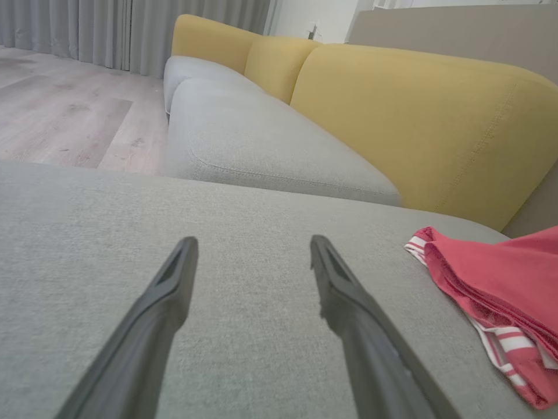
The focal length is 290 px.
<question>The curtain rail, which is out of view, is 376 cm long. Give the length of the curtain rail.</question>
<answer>376 cm</answer>
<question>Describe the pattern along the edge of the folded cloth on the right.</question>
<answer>The edge of the cloth has red and white stripes.</answer>
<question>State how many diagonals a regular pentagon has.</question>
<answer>A regular pentagon has five diagonals.</answer>
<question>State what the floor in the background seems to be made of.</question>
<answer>The floor seems to be made of pale wood or wood-look planks.</answer>
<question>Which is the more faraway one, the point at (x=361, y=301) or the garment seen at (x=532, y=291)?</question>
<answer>It's the garment seen at (x=532, y=291).</answer>
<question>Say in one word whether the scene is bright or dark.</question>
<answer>Bright</answer>
